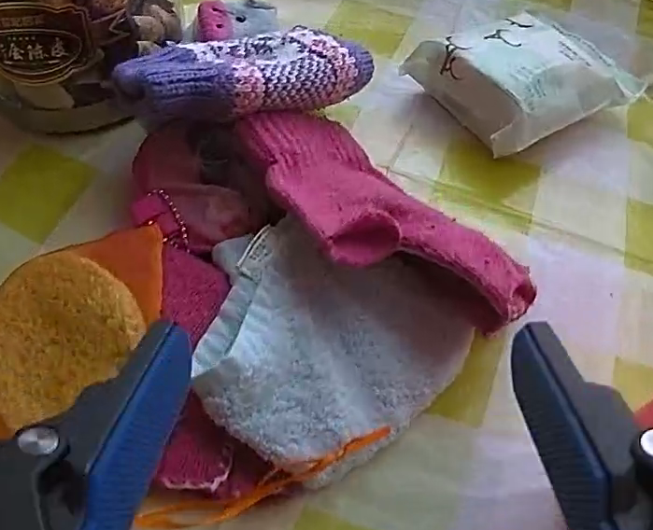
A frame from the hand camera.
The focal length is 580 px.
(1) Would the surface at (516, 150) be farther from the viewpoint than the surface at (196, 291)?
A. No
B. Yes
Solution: B.
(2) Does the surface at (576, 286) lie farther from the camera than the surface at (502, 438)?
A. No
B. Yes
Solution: B.
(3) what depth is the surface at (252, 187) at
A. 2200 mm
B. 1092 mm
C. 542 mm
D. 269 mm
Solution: D.
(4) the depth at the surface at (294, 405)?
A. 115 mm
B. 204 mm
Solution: B.
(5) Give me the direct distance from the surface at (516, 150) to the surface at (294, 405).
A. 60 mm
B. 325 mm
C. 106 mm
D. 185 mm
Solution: D.
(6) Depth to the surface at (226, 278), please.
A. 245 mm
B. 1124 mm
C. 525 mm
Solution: A.
